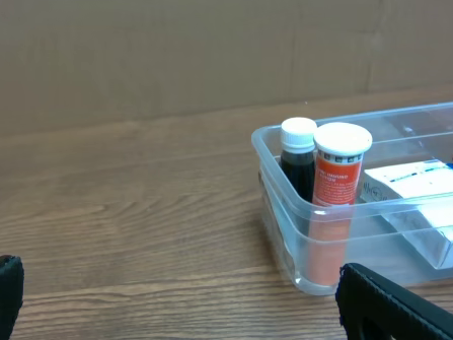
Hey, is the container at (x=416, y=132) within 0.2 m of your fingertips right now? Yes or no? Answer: no
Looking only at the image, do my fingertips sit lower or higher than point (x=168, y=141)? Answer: lower
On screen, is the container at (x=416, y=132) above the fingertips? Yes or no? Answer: yes
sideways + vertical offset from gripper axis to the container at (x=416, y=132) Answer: right: 0.242 m; down: 0.052 m
